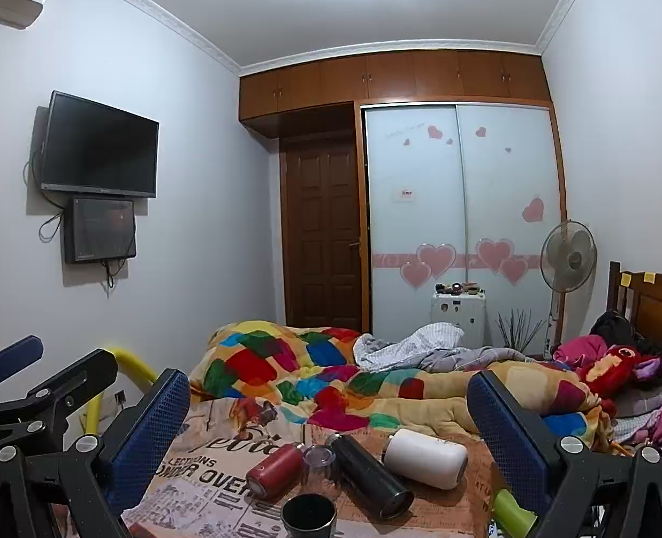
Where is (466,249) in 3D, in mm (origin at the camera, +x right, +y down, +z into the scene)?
(1016, -154, 2333)

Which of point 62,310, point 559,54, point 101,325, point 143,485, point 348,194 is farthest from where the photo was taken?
point 348,194

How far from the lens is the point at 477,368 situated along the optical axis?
968 mm

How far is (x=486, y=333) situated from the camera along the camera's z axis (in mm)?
2301

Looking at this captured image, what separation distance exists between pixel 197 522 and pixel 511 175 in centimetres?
264.5

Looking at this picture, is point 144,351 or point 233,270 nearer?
point 144,351

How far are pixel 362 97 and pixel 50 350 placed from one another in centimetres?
265.4

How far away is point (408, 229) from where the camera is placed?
2.455m

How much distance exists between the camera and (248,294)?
2911mm

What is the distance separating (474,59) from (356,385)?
2.582 m

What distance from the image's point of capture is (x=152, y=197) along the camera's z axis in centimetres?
164.7

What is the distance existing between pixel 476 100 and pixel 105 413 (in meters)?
3.173

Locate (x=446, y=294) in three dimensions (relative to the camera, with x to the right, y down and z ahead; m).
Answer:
(0.772, 0.164, 2.126)

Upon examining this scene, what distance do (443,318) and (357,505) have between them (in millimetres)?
1764

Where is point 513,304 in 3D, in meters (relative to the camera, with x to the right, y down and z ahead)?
(1.390, 0.257, 2.238)

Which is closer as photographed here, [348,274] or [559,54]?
[559,54]

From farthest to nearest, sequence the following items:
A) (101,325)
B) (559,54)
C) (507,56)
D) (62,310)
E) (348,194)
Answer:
1. (348,194)
2. (507,56)
3. (559,54)
4. (101,325)
5. (62,310)

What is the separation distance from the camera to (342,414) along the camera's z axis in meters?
0.925

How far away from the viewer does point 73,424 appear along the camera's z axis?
1.072 m

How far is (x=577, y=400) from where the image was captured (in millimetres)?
703

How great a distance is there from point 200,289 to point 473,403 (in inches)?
91.85

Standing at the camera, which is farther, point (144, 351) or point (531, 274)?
point (531, 274)

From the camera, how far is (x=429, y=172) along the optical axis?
7.764 feet
